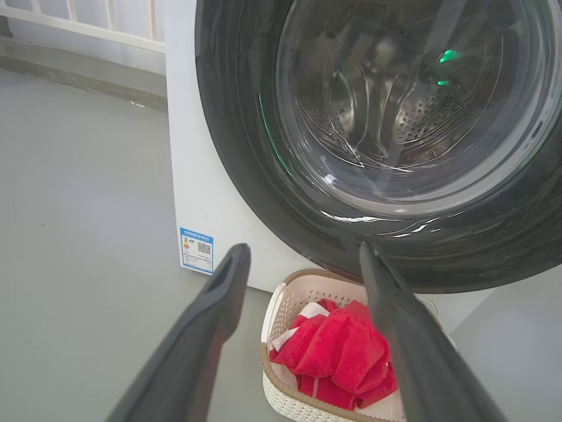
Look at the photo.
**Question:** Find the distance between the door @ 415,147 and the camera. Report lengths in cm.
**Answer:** 39.4cm

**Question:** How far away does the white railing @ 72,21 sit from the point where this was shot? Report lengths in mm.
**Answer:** 1126mm

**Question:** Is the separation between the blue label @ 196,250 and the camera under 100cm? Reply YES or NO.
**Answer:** YES

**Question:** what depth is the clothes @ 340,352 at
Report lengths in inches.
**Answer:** 16.0in

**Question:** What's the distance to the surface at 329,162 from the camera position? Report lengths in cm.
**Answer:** 43.4cm

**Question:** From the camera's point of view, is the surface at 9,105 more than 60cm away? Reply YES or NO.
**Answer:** YES

